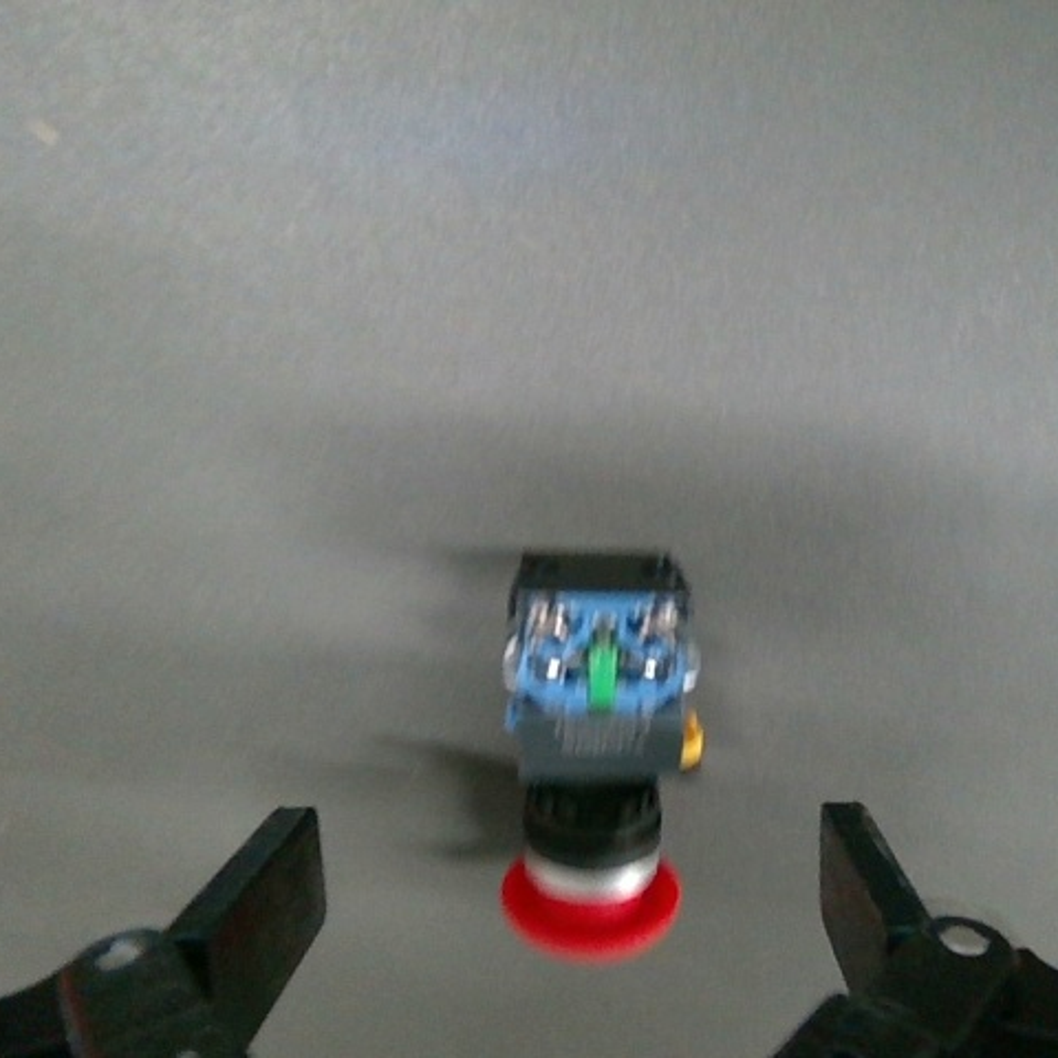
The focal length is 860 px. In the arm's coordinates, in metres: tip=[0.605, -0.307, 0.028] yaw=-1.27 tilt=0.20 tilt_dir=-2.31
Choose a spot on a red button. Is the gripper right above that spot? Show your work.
Red button: at (594, 752)
Where the gripper would land: (574, 861)
Offset right in the picture ~ 0.004 m
Offset up in the picture ~ 0.024 m
Picture right, in the arm's axes = (cos(yaw), sin(yaw)) = (cos(-1.27), sin(-1.27)) = (0.296, -0.955)
Picture up, in the arm's axes = (-sin(yaw), cos(yaw)) = (0.955, 0.296)
Move = offset right * picture right + offset up * picture up = 0.004 * (0.296, -0.955) + 0.024 * (0.955, 0.296) = (0.024, 0.003) m
Target = tip + move = (0.605, -0.307) + (0.024, 0.003) = (0.629, -0.304) m
Length of the move = sqrt(0.024**2 + 0.003**2) = 0.024 m
Lined up (within 0.02 m)? 0.024 >= 0.02, so no
